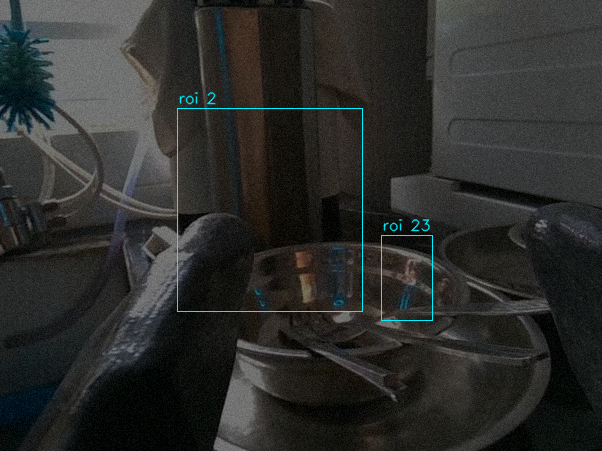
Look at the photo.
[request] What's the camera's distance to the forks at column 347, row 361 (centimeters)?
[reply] 18.4
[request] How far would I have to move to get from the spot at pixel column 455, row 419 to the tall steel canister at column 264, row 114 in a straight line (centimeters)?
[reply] 29.2
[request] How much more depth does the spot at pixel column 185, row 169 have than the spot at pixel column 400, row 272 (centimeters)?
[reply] 21.8
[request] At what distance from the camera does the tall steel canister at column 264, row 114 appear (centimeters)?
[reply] 40.0
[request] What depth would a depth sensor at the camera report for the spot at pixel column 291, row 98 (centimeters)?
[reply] 40.4
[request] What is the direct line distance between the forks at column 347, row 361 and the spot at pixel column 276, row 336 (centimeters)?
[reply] 8.4
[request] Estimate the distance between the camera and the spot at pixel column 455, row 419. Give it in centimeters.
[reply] 19.9
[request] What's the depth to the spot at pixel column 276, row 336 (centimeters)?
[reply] 26.1
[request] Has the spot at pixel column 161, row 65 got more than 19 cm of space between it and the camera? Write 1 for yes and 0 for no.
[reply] 1
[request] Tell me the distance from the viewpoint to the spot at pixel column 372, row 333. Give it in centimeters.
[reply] 24.2
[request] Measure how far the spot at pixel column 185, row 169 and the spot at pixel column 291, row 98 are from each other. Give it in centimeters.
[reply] 15.1
